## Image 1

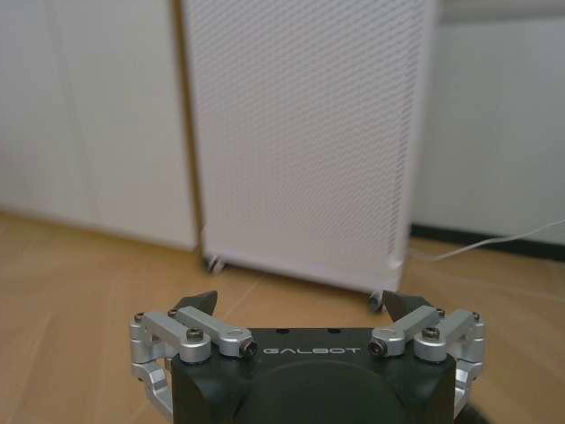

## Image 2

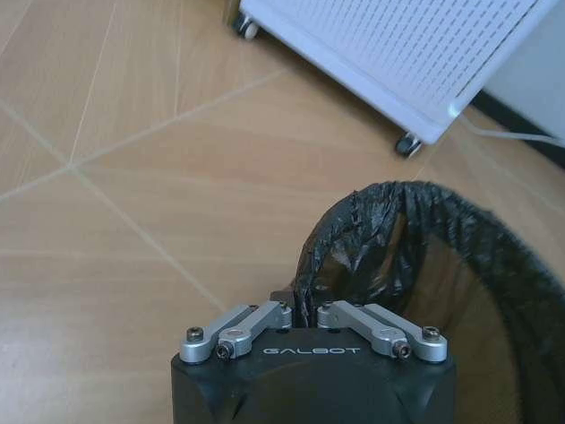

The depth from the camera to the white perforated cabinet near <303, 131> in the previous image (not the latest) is 74.3cm.
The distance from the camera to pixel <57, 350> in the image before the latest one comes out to 73.0cm.
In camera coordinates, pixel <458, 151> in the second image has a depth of 91.7cm.
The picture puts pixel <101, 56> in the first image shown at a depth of 84.6cm.
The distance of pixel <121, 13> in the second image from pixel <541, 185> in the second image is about 113.7cm.
